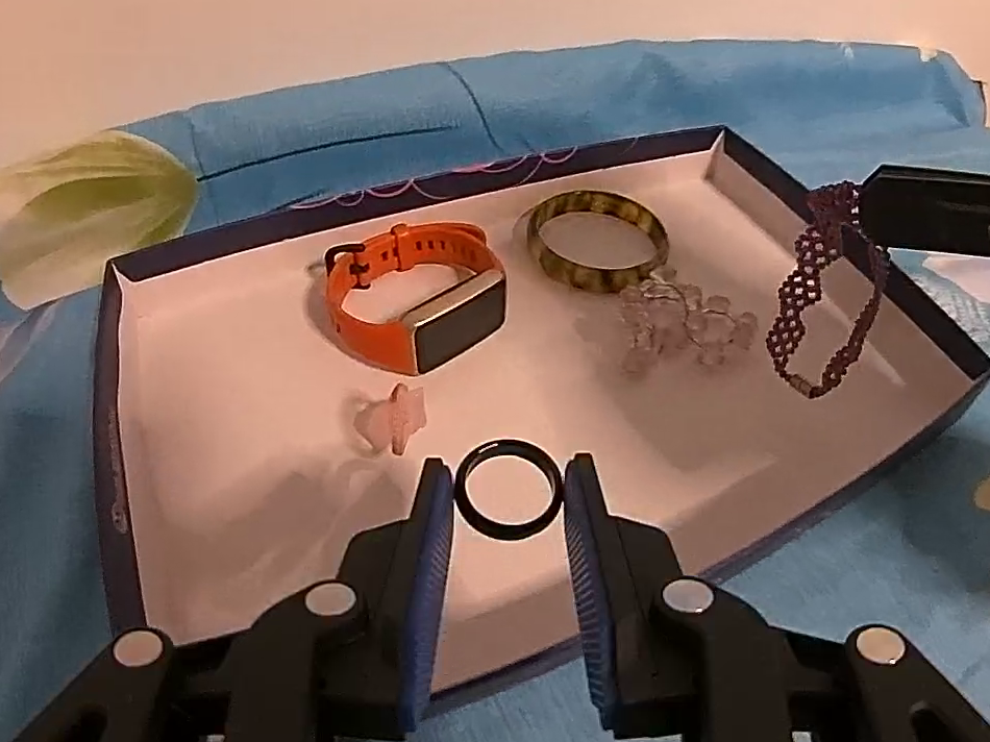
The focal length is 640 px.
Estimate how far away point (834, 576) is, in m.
0.170
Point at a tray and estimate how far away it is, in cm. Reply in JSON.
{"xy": [124, 476], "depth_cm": 16.3}
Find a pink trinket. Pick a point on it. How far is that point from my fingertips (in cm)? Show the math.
Where the fingertips would meet: at (502, 480), depth ≈ 13.1 cm
Pink trinket: at (390, 419), depth ≈ 20.3 cm
Forward = object depth - fingertip depth = 20.3 - 13.1 = 7.2 cm
Right of the fingertips ≈ -3.6 cm
Down from the fingertips ≈ -0.1 cm
Total distance = √(forward² + right² + down²) = √(7.2² + (-3.6)² + (-0.1)²) = 8.1 cm
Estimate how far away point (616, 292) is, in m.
0.258
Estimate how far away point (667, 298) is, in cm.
25.0
